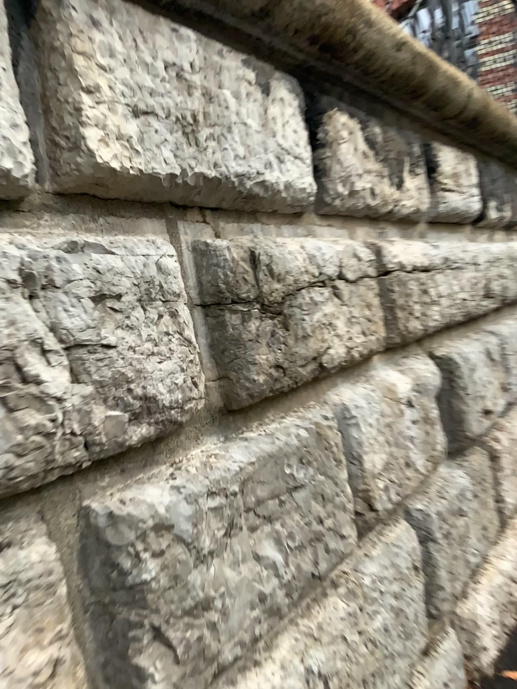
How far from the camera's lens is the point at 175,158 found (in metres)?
1.08

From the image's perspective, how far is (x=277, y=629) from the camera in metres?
1.20

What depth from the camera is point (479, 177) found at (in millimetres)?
2859

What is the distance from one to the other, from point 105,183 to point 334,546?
0.93 m

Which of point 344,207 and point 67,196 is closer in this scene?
point 67,196

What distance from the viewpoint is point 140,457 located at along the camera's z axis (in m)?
1.02

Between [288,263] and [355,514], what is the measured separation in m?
0.72

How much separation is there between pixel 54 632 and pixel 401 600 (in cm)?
111

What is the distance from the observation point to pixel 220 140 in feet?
3.87

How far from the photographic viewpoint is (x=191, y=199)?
3.84ft

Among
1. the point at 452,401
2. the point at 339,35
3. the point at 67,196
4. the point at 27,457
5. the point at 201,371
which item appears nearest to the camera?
the point at 27,457

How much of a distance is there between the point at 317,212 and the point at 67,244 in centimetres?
91

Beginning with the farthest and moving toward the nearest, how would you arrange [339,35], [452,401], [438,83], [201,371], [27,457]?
[452,401]
[438,83]
[339,35]
[201,371]
[27,457]

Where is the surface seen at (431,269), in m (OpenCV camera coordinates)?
(0.63, -0.25, 2.09)

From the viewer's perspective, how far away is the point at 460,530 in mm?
2062

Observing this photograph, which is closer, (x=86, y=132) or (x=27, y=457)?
(x=27, y=457)

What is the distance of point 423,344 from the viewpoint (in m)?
2.18

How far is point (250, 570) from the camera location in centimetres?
110

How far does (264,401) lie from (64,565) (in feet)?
2.01

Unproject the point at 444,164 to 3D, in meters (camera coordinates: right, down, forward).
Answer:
(0.77, -0.71, 2.36)

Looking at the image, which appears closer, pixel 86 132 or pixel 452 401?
pixel 86 132

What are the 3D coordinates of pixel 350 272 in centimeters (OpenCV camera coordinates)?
(26, -18, 159)

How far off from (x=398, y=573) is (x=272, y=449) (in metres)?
0.71
